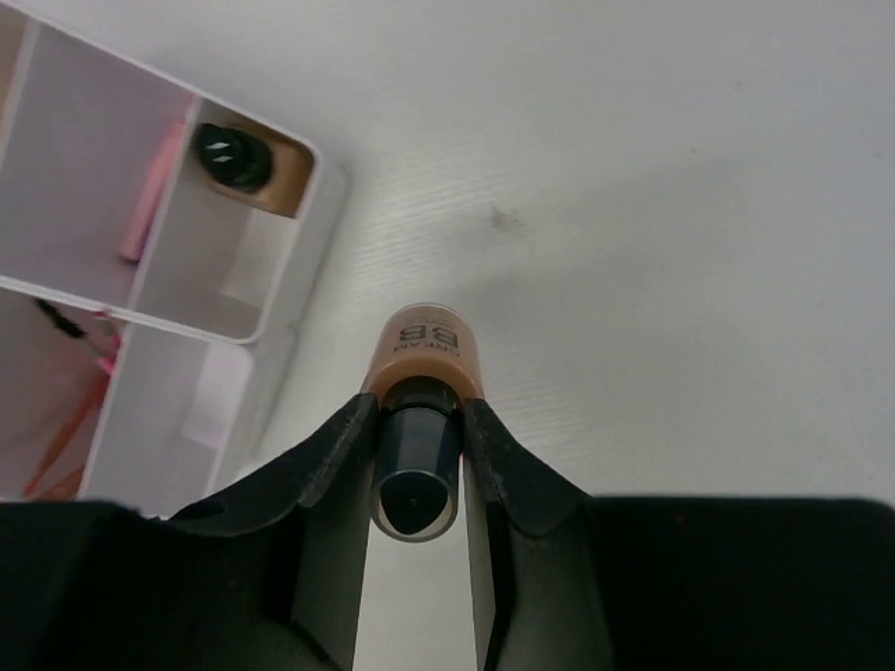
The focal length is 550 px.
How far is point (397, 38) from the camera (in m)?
0.288
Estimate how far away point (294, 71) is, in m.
0.293
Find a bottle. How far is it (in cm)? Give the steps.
Position in the image: (253, 164)
Edge pixels: (194, 140), (306, 185)
Apparent size = √((306 - 194)² + (185 - 140)²) = 121 px
Real size ≈ 4.8 cm
Depth = focal length · real size / apparent size = 550 · 4.8 / 121 = 21.8 cm
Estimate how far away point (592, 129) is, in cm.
29.1
